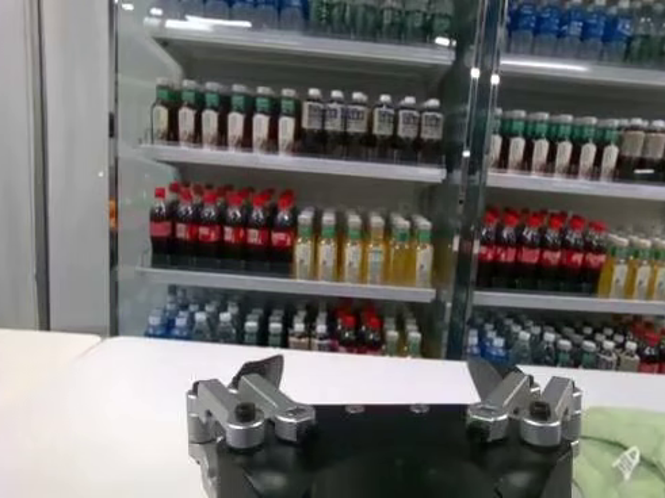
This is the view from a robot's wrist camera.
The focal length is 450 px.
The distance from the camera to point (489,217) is 4.4 feet.
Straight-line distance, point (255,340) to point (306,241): 1.1 feet.
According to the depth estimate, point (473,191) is 3.9 feet from the camera.
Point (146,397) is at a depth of 1.6 feet.
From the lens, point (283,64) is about 4.9 feet away.
